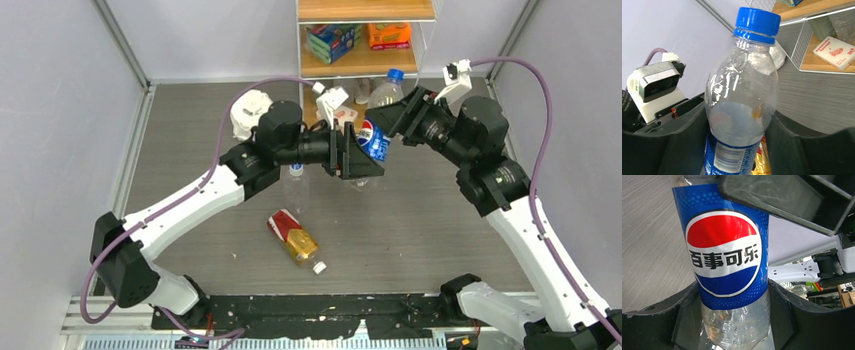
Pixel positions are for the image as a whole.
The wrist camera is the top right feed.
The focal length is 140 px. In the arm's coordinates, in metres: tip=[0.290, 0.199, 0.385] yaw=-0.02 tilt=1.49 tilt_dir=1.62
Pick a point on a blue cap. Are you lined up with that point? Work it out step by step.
Blue cap: at (756, 22)
Where the gripper would land if lowered straight down: (829, 152)
Offset right in the image ≈ 0.067 m, ignoring height (the point only appears left of the landing spot because of the viewpoint)
Offset up in the image ≈ 0.010 m
Image right, in the arm's axes = (cos(yaw), sin(yaw)) = (cos(-0.02), sin(-0.02)) = (1.000, -0.020)
Image up, in the arm's axes = (-sin(yaw), cos(yaw)) = (0.020, 1.000)
Move = offset right * image right + offset up * image up = 0.067 * (1.000, -0.020) + 0.010 * (0.020, 1.000) = (0.067, 0.009) m
Goal = tip + move = (0.290, 0.199) + (0.067, 0.009) = (0.357, 0.208) m
Length of the move = sqrt(0.067^2 + 0.009^2) = 0.068 m
Lined up (within 0.02 m)? 0.068 >= 0.02, so no
